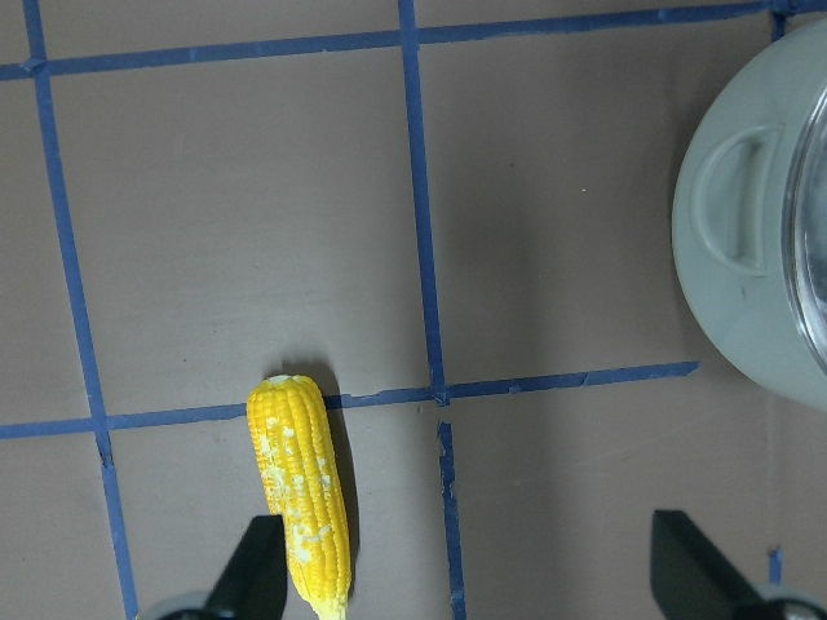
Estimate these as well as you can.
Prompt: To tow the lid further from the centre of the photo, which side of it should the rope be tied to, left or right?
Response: Right

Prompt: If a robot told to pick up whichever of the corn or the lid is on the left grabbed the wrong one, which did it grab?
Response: The lid

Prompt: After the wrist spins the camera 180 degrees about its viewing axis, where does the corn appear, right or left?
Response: Right

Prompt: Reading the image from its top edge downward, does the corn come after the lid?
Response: Yes

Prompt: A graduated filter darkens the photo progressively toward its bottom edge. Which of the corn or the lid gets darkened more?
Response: The corn

